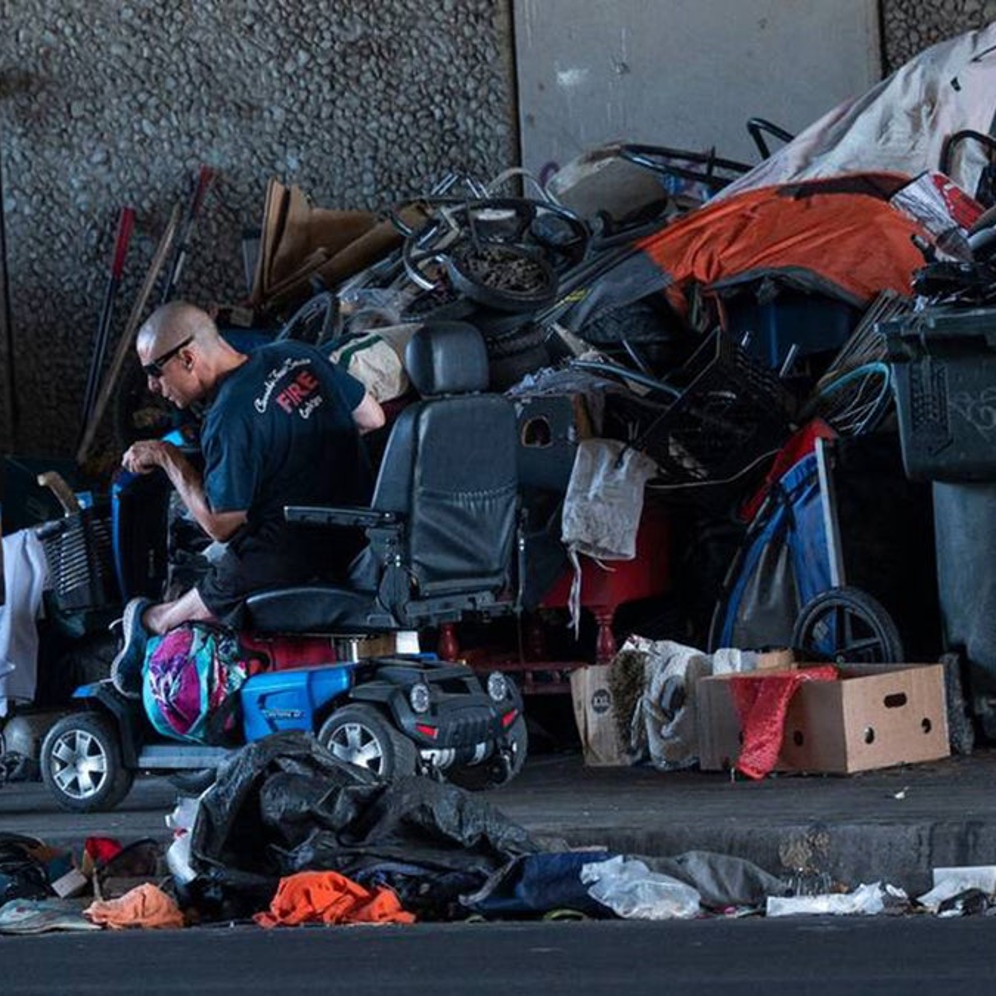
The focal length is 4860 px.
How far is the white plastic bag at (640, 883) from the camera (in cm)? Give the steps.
Opposite edges: (586, 864), (691, 918)
True size ~ 30.0 cm
Size in pixels = sqrt((691 - 586)**2 + (918 - 864)**2) = 118 px
Distance from the camera = focal length * true size / size in pixels = 4860 * 30.0 / 118 = 1235.6 cm
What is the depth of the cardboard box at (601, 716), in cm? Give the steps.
Opposite edges: (584, 666), (610, 768)
True size ~ 37.7 cm
Size in pixels = sqrt((610 - 584)**2 + (768 - 666)**2) = 105 px
Distance from the camera = focal length * true size / size in pixels = 4860 * 37.7 / 105 = 1745.0 cm
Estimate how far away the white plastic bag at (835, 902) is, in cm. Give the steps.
Opposite edges: (765, 914), (906, 894)
True size ~ 36.4 cm
Size in pixels = sqrt((906 - 765)**2 + (914 - 894)**2) = 142 px
Distance from the camera = focal length * true size / size in pixels = 4860 * 36.4 / 142 = 1245.8 cm
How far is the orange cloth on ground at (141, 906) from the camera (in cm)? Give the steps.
Opposite edges: (83, 913), (184, 912)
True size ~ 26.8 cm
Size in pixels = sqrt((184 - 83)**2 + (913 - 912)**2) = 101 px
Distance from the camera = focal length * true size / size in pixels = 4860 * 26.8 / 101 = 1289.6 cm
